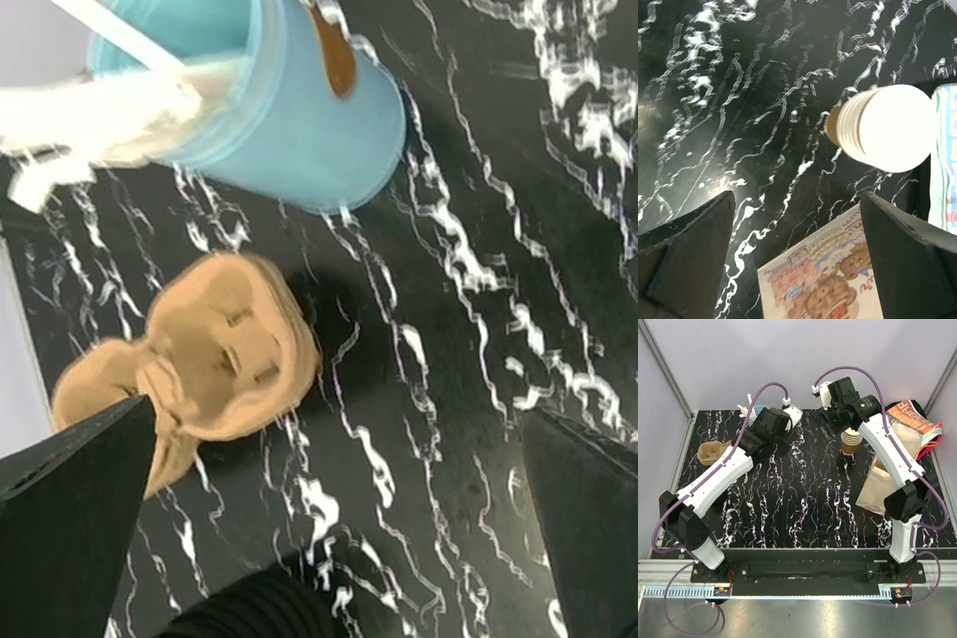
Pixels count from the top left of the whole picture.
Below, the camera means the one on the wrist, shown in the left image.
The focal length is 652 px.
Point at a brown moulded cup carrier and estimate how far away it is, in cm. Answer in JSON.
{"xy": [208, 352], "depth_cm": 44.5}
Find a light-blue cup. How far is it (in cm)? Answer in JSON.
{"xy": [258, 94], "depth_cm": 29.3}
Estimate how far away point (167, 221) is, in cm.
51.3
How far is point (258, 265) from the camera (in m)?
0.394
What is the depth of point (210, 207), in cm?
49.1
